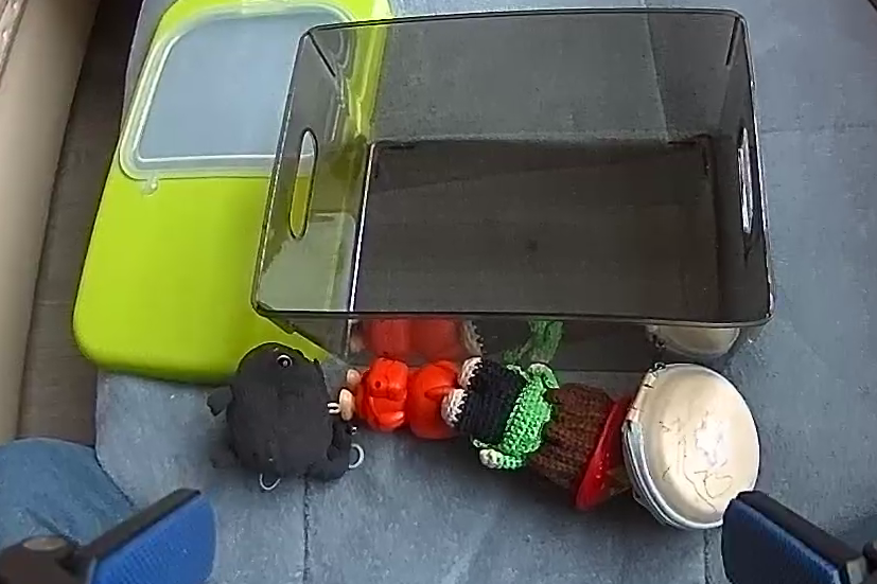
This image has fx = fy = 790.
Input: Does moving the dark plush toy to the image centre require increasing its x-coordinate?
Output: yes
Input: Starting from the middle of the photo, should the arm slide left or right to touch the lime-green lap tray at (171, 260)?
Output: left
